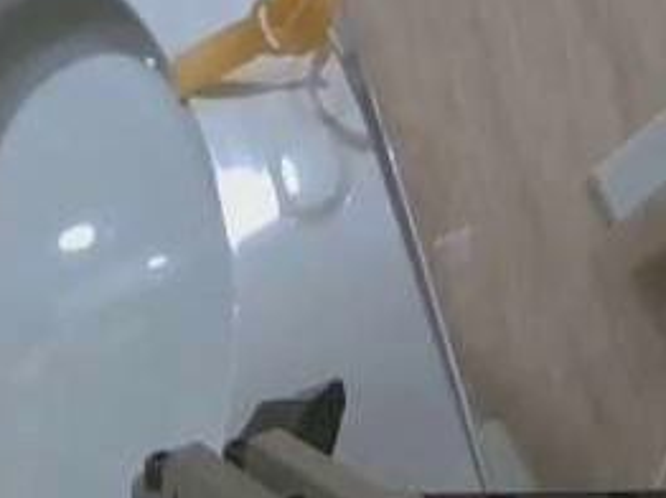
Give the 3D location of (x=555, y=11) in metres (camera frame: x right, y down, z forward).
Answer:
(0.191, -0.154, 0.681)

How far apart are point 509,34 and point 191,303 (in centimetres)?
34.4

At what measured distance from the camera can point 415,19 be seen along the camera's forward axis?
28.10 inches

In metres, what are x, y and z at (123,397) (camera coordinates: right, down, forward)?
(-0.108, 0.058, 0.483)

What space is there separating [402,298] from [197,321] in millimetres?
144

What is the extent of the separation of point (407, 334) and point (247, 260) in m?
0.083

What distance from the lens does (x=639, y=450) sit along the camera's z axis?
0.611 metres

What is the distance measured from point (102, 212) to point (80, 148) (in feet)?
0.118

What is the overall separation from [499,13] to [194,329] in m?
0.356

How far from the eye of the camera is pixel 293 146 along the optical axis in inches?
16.36

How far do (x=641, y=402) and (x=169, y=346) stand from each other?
355 millimetres

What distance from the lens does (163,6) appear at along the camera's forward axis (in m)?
0.481

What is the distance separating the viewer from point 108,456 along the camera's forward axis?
0.478 m

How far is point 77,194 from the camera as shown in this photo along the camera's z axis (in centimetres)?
52.1

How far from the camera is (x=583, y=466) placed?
621mm

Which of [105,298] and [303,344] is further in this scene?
[105,298]

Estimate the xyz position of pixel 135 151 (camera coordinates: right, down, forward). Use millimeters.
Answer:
(-112, -45, 517)

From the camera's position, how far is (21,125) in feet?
1.773

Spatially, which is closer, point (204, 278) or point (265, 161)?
point (265, 161)

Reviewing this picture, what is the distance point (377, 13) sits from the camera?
0.724 metres
